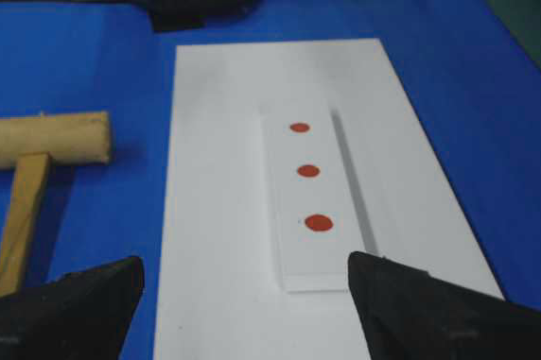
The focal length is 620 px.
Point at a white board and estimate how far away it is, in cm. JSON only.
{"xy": [255, 358], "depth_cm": 36.4}
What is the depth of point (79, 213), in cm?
47.8
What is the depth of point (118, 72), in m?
0.654
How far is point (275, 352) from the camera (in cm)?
36.6
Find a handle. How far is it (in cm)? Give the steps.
Pixel: (28, 179)
Edge pixels: (5, 223), (34, 229)
Apparent span = √((34 - 5)² + (229 - 223)²) = 30 px
Physical span ≈ 2.1 cm
Distance from the camera = focal length × physical span / apparent span = 620 × 2.1 / 30 = 43.4 cm
